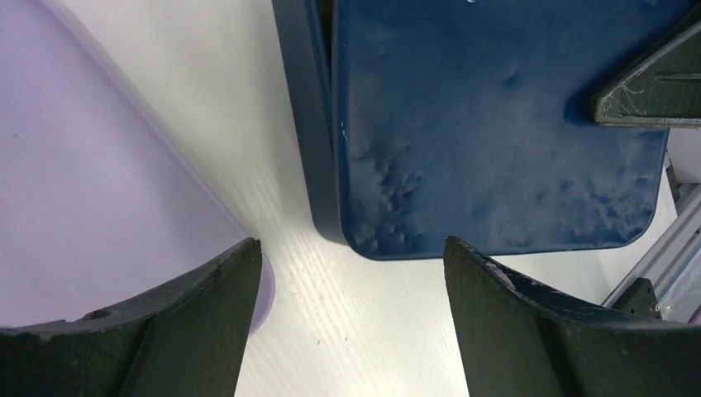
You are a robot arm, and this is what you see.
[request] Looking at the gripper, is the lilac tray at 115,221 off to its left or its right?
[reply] Pretty sure it's left.
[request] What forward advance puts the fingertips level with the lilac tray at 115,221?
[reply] 3.1 cm ahead.
